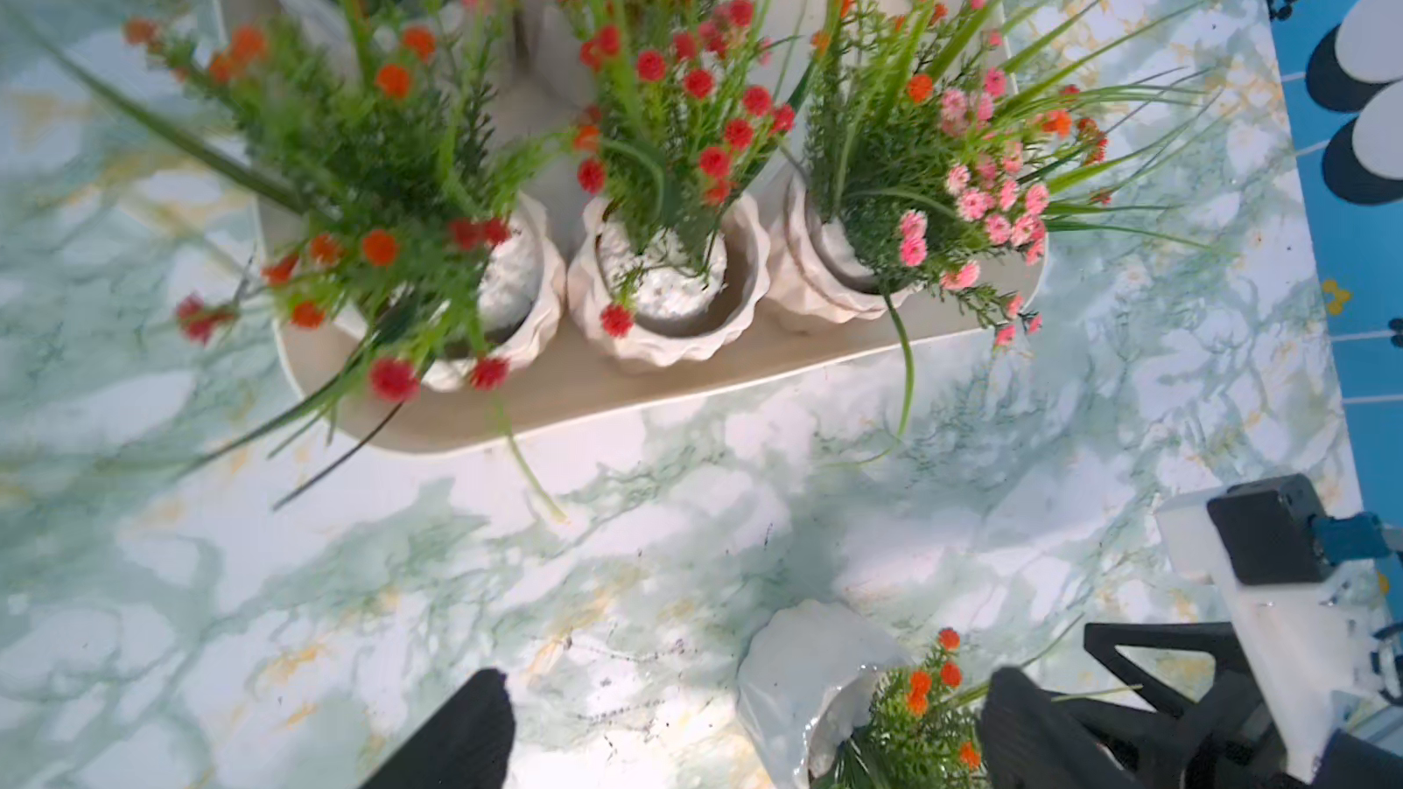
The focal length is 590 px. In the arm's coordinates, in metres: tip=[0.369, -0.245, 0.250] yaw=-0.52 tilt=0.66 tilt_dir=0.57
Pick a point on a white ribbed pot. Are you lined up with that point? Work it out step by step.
White ribbed pot: at (314, 10)
Spot straight below the gripper: (587, 517)
Offset right in the image ≈ -0.112 m
Offset up in the image ≈ 0.187 m
Image right, in the arm's axes = (cos(yaw), sin(yaw)) = (cos(-0.52), sin(-0.52)) = (0.868, -0.497)
Image up, in the arm's axes = (-sin(yaw), cos(yaw)) = (0.497, 0.868)
Move = offset right * image right + offset up * image up = -0.112 * (0.868, -0.497) + 0.187 * (0.497, 0.868) = (-0.004, 0.218) m
Target = tip + move = (0.369, -0.245) + (-0.004, 0.218) = (0.365, -0.027) m
Length of the move = sqrt((-0.004)^2 + 0.218^2) = 0.218 m
Lined up (within 0.02 m)? 0.218 >= 0.02, so no
